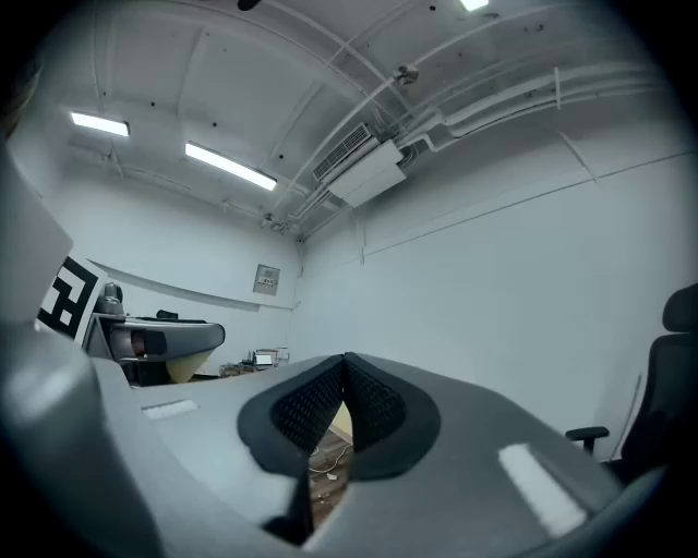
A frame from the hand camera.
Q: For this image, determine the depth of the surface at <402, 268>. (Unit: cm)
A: Roughly 164.3 cm.
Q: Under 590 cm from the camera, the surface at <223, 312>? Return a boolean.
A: True
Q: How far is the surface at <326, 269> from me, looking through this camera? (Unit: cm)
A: The surface at <326, 269> sits about 265.9 cm away.
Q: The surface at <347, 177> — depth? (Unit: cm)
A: It's roughly 167.5 cm from the lens.
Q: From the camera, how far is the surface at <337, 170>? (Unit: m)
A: I'd say 1.661 m.
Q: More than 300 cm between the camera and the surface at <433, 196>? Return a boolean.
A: False
